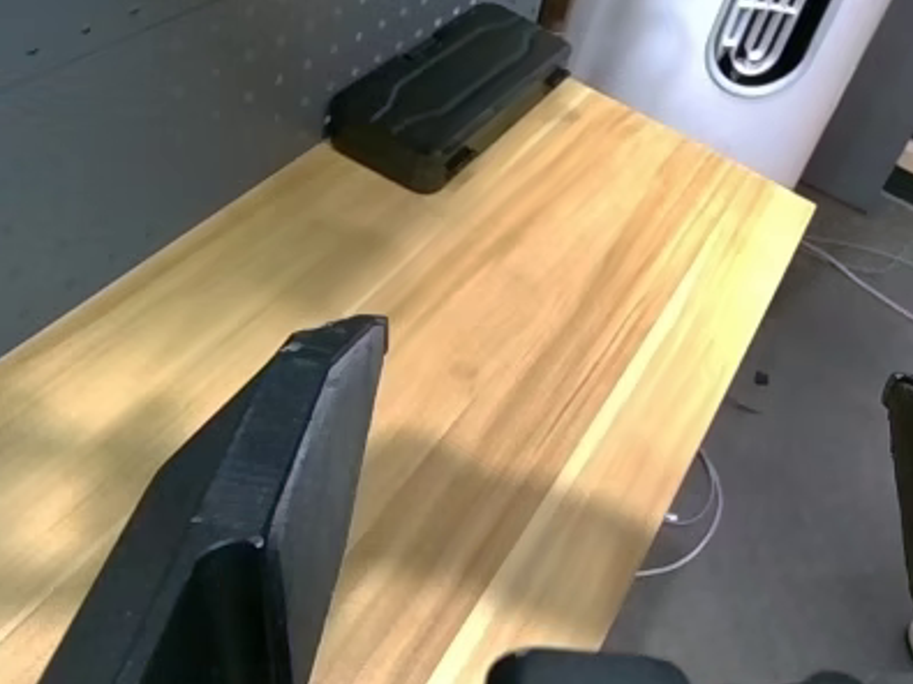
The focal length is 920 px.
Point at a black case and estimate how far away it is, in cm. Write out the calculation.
Position in the image: (442, 98)
Opposite edges: (409, 49), (492, 142)
Size in the image = √((492 - 409)² + (142 - 49)²) = 125 px
Physical size ≈ 8.3 cm
Depth = focal length × physical size / size in the image = 920 × 8.3 / 125 = 61.1 cm
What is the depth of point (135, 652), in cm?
6.8
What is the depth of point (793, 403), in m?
1.408
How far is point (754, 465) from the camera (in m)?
1.288
